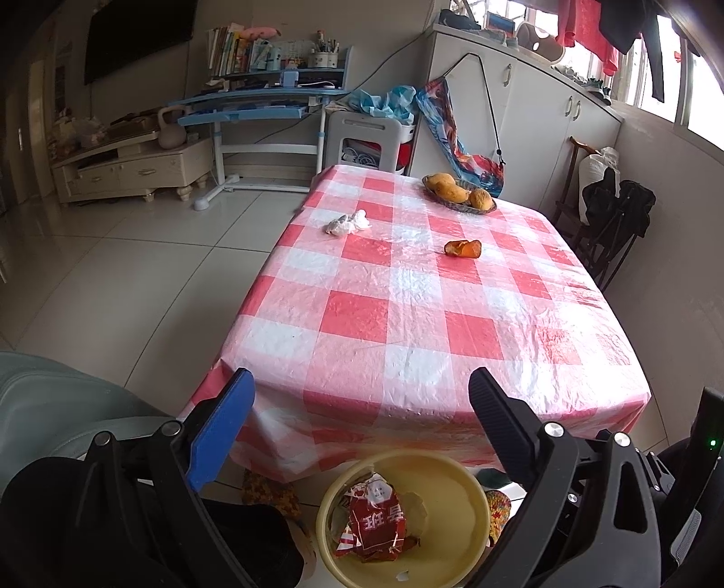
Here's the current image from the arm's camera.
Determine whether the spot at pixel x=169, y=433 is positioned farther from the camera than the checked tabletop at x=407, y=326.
nope
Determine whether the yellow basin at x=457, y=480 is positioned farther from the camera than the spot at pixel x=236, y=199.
nope
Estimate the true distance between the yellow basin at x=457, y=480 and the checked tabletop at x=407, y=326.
24.5 cm
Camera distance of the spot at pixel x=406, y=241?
35.1 cm
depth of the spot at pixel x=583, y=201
100.4 cm
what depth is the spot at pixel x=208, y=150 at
124.4 cm
